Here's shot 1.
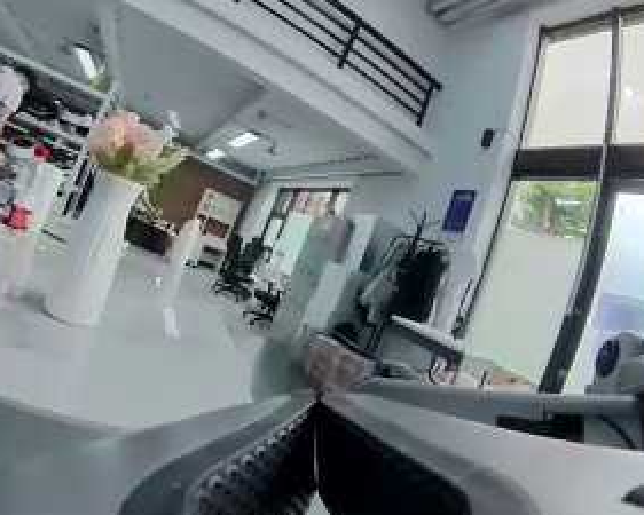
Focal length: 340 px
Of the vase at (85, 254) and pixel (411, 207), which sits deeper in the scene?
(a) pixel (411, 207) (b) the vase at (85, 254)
a
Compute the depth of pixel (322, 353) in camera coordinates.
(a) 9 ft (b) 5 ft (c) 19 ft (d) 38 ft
a
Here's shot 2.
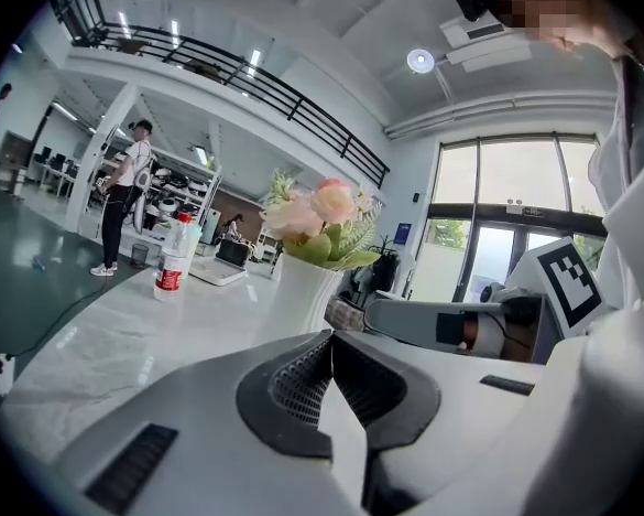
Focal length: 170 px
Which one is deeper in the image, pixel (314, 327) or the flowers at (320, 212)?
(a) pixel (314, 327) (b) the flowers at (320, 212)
a
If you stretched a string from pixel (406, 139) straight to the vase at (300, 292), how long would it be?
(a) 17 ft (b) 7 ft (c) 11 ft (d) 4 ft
a
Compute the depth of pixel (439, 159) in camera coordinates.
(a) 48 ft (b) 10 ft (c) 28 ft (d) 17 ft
b
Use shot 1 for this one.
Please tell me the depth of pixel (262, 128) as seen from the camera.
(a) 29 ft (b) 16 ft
b
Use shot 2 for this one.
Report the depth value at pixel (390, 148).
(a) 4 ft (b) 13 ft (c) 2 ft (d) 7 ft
b
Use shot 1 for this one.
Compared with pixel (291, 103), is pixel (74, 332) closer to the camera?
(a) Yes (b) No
a
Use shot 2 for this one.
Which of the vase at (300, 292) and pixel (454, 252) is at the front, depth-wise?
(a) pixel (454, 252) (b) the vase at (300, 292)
b
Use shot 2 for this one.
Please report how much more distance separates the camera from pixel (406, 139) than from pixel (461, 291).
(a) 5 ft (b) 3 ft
a
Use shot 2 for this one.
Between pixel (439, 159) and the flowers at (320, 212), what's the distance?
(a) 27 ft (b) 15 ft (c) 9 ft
b
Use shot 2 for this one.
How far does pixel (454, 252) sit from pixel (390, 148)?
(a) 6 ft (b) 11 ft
b
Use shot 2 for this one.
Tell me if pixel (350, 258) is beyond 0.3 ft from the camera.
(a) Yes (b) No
a
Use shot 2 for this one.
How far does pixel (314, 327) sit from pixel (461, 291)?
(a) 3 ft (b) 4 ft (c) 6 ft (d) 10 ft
d
